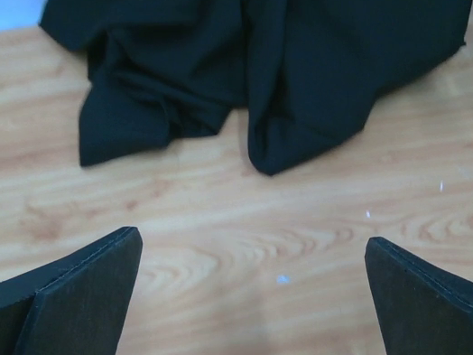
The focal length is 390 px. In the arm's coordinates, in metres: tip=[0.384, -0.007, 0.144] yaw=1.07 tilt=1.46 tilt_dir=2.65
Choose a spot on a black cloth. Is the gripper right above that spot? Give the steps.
Black cloth: at (291, 44)
Spot straight below the gripper: (272, 330)
Gap right in the picture ≈ 0.021 m
Gap up in the picture ≈ 0.214 m
Picture right, in the arm's axes = (cos(yaw), sin(yaw)) = (cos(1.07), sin(1.07)) = (0.480, 0.877)
Picture up, in the arm's axes = (-sin(yaw), cos(yaw)) = (-0.877, 0.480)
Move = gap right × picture right + gap up × picture up = 0.021 × (0.480, 0.877) + 0.214 × (-0.877, 0.480) = (-0.178, 0.121) m
New position = tip + move = (0.384, -0.007) + (-0.178, 0.121) = (0.206, 0.114) m
Distance to move = √((-0.178)² + 0.121²) = 0.215 m
Lined up (within 0.02 m)? 0.215 ≥ 0.02, so no
